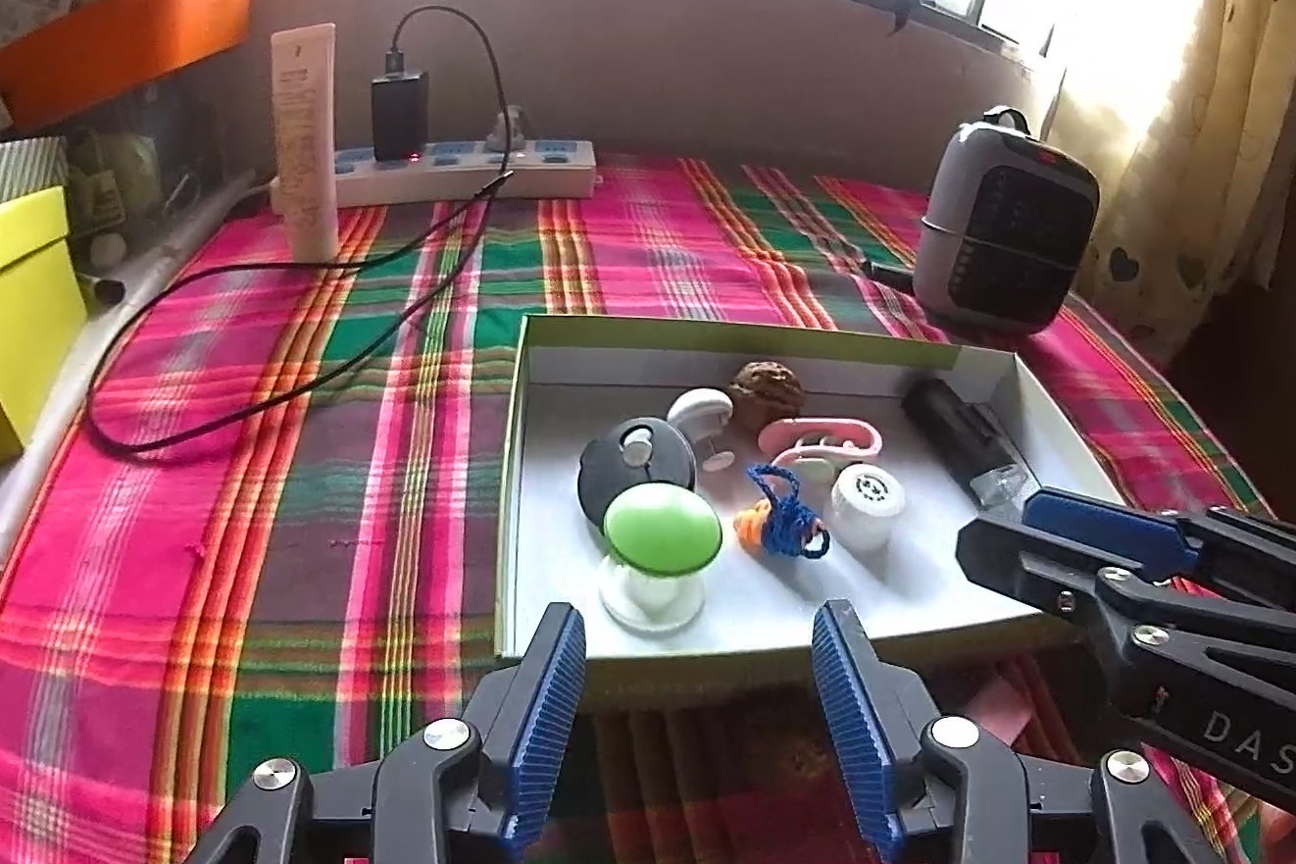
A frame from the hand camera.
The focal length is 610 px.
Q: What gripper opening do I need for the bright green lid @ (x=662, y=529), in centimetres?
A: Roughly 3.3 centimetres
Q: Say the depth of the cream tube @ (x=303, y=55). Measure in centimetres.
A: Roughly 21.7 centimetres
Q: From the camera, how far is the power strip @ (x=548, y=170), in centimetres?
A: Roughly 38.9 centimetres
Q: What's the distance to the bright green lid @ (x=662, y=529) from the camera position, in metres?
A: Roughly 0.167 metres
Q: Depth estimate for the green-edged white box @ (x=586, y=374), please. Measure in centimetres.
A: Roughly 24.9 centimetres
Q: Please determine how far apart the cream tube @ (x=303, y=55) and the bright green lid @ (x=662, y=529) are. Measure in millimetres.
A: Roughly 317 millimetres
